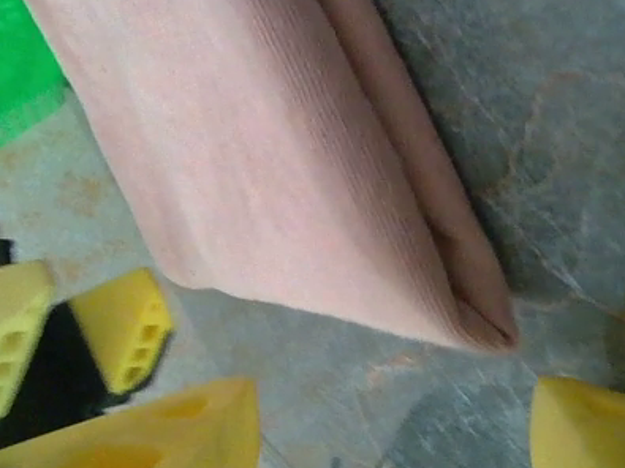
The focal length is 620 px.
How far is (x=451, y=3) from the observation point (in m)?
0.075

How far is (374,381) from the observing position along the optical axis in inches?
7.71

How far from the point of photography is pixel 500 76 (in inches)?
2.91

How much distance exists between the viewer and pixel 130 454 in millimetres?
77

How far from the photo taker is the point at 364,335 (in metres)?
0.181

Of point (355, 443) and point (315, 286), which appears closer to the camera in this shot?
point (315, 286)

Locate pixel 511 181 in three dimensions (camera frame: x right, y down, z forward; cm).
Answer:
(2.8, -0.7, 8.3)

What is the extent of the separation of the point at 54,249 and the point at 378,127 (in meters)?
0.720

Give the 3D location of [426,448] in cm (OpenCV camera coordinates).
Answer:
(3.4, 6.2, 18.4)

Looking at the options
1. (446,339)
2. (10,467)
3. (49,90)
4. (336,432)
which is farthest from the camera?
(49,90)

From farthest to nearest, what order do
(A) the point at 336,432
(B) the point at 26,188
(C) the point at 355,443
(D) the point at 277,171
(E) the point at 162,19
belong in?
(B) the point at 26,188
(A) the point at 336,432
(C) the point at 355,443
(E) the point at 162,19
(D) the point at 277,171

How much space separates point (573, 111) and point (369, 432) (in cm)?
19.2

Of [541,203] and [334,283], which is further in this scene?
[334,283]

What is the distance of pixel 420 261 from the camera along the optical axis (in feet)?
0.303

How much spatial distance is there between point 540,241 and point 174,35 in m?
0.090

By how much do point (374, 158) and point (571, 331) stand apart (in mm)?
39

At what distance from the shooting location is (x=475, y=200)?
0.094 m

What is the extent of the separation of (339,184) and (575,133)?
0.038 meters

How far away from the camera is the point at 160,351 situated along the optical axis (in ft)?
1.153

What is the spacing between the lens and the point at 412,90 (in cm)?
9.0

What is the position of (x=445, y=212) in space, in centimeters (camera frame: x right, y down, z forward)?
(2.0, -0.3, 9.2)

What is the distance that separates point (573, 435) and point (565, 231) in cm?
2.5

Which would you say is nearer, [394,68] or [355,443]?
[394,68]
